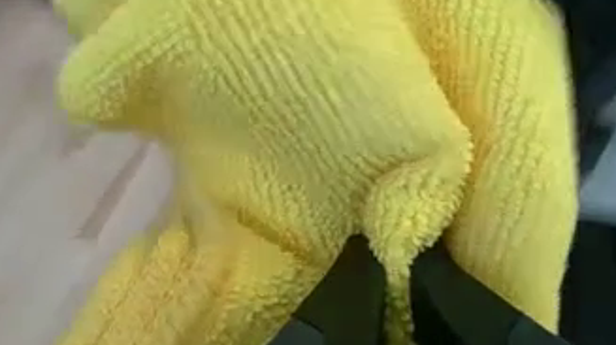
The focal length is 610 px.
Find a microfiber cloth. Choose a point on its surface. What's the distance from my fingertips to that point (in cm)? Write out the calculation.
Where the fingertips would meet: pixel (393, 269), depth ≈ 10.9 cm
Microfiber cloth: pixel (328, 51), depth ≈ 9.8 cm
Ahead = object depth - fingertip depth = 9.8 - 10.9 = -1.1 cm
Right of the fingertips ≈ -1.1 cm
Down from the fingertips ≈ -3.7 cm
Total distance = √(ahead² + right² + down²) = √((-1.1)² + (-1.1)² + (-3.7)²) = 4.0 cm
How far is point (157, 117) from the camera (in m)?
0.112
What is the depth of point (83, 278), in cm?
43.4
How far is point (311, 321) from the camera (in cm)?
7.3
